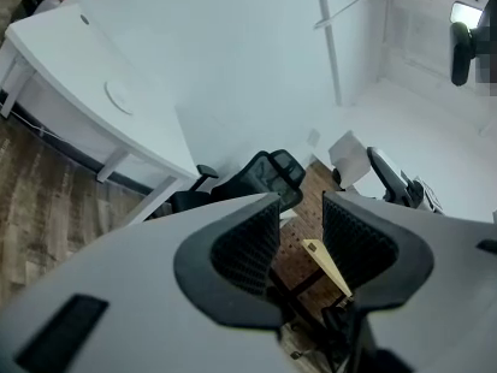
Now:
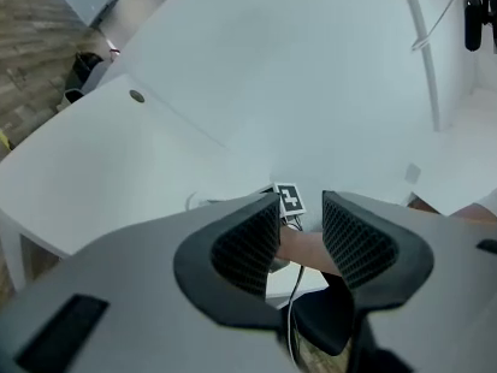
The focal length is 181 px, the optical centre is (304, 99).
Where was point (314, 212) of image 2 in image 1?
hidden
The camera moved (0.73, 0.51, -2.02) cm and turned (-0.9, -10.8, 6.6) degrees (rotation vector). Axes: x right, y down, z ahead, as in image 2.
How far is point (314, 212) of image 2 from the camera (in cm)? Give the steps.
Match in image 1: hidden, so can't triangulate
Estimated depth ≈ 128.6 cm
